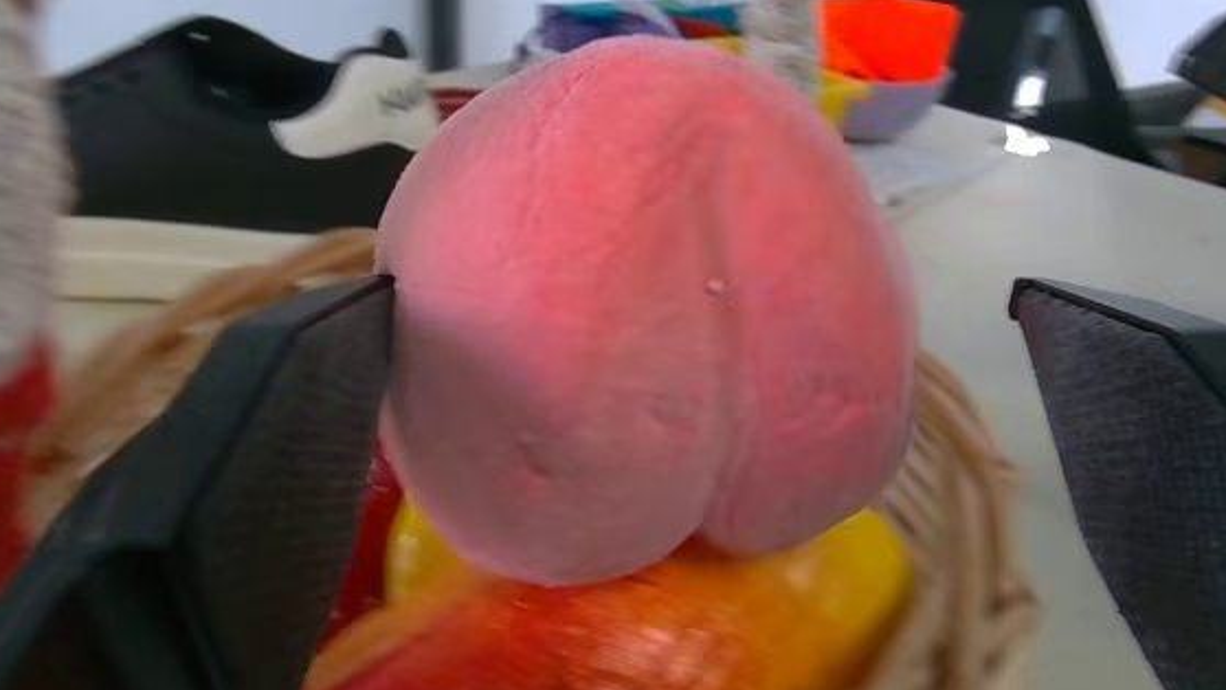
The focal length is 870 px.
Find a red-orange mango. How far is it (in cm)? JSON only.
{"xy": [592, 682], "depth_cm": 11.5}
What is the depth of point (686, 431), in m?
0.10
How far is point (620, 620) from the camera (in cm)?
11.8
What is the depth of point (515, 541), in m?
0.10
